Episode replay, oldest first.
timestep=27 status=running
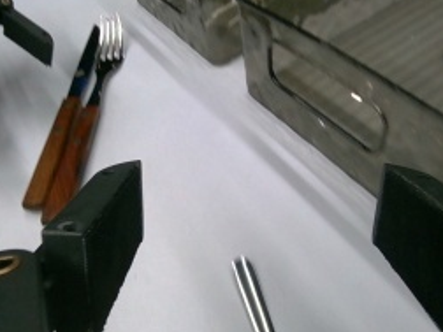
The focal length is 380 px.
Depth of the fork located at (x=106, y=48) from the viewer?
33.8 centimetres
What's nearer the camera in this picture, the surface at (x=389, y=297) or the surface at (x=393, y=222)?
the surface at (x=393, y=222)
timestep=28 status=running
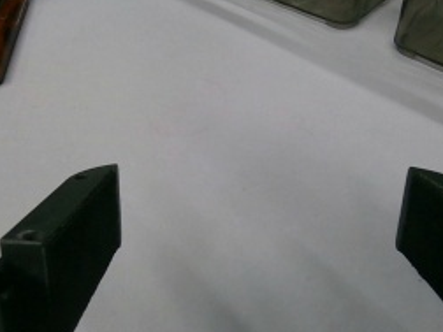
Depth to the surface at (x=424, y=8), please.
16.3 centimetres
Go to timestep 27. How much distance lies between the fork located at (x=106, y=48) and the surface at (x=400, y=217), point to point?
31.0 centimetres
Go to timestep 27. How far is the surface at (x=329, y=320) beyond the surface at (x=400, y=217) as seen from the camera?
8.7 centimetres
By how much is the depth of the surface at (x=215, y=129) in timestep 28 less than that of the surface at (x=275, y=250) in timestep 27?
2.9 centimetres
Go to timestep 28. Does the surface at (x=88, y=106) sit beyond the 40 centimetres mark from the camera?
no
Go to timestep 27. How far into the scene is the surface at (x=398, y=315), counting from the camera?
17.3 centimetres
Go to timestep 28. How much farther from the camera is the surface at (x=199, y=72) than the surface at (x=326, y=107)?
2.7 centimetres
